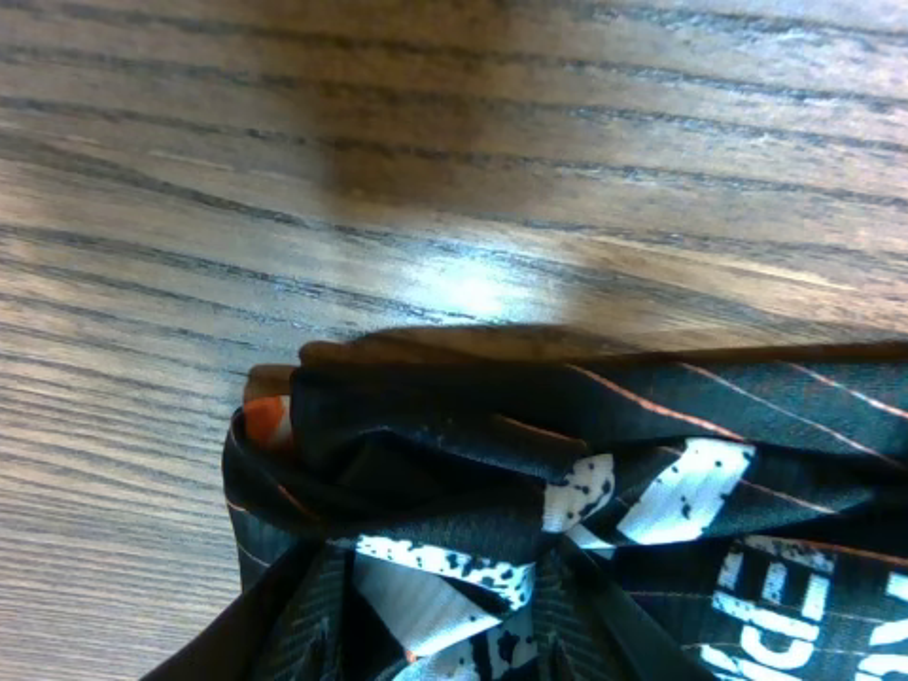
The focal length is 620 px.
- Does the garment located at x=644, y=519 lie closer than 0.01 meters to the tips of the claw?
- no
